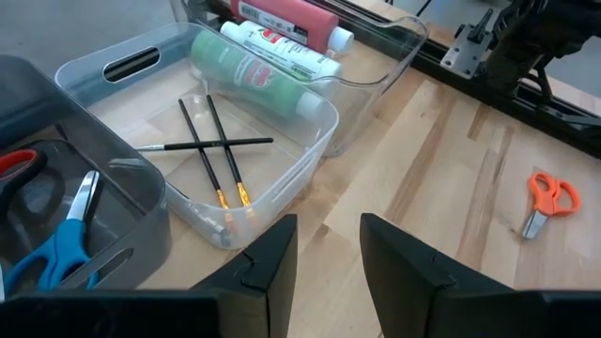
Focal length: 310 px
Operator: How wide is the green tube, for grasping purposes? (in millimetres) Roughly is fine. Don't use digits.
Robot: Forty-six millimetres.
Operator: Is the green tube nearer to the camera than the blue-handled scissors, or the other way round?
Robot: The blue-handled scissors.
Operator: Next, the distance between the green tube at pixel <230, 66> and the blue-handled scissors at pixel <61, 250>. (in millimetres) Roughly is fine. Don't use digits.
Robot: Two hundred twenty-nine millimetres.
